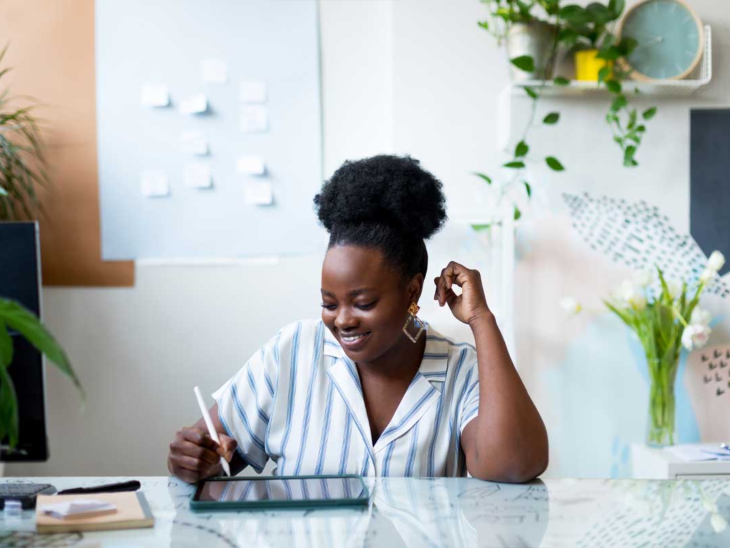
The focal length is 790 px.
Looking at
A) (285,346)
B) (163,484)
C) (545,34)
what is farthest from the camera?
(545,34)

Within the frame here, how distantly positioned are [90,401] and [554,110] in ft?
6.40

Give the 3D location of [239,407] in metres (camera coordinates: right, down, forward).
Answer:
(-0.24, 0.25, 1.48)

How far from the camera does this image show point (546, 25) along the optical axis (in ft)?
8.41

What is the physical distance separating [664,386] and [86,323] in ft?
6.62

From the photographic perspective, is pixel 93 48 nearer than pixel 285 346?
No

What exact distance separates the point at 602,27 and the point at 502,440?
1.75 m

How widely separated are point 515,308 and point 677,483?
1.42 metres

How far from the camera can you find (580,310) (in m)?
2.66

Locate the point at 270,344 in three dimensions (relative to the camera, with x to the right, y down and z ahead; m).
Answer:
(-0.18, 0.14, 1.53)

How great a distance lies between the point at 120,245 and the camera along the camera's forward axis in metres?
2.83

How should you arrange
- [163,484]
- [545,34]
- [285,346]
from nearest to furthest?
[163,484] → [285,346] → [545,34]

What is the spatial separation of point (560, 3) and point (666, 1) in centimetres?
35

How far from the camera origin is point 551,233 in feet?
8.79

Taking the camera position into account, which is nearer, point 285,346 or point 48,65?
point 285,346

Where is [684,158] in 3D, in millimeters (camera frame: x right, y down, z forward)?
(1098, -396, 2701)

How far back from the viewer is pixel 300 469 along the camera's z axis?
140cm

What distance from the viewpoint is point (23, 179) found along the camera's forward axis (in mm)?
2686

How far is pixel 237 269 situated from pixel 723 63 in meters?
1.85

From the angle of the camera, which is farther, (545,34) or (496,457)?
(545,34)

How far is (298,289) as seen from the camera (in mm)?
2853

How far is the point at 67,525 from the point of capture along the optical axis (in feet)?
3.25

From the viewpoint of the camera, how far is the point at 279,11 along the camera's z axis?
9.20 ft
